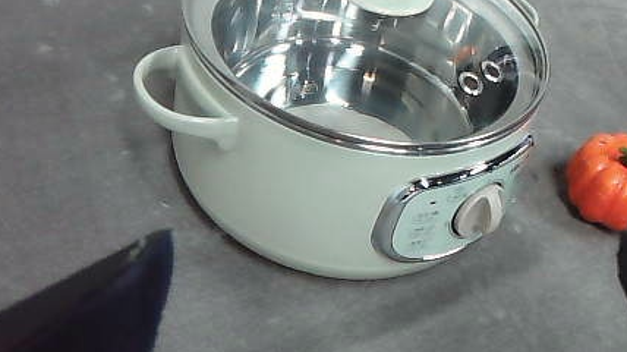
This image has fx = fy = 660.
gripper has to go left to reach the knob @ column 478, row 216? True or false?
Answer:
False
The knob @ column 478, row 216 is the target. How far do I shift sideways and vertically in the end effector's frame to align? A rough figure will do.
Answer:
Right: 48 mm, then down: 124 mm
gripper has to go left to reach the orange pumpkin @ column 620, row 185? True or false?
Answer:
False
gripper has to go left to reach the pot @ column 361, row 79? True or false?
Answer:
True
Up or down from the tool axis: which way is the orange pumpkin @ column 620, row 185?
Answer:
Down
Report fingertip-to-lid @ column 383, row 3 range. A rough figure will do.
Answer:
284 mm
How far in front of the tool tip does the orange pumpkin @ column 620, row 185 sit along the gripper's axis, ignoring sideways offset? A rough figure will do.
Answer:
342 mm
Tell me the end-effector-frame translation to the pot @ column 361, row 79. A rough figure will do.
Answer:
Left: 31 mm, then down: 94 mm, then forward: 409 mm
